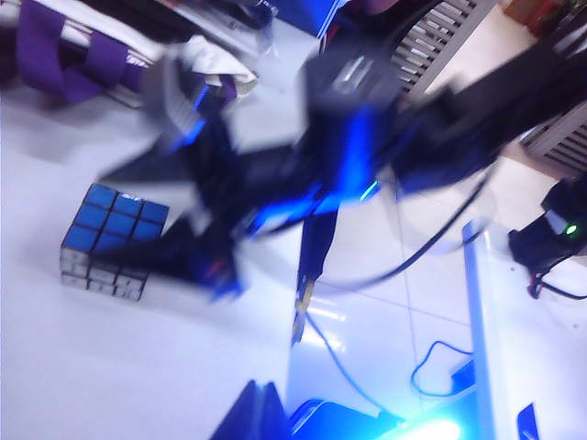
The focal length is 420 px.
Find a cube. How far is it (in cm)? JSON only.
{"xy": [113, 219], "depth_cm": 30.3}
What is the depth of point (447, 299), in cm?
156.7
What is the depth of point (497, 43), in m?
3.405
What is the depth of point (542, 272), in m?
0.565
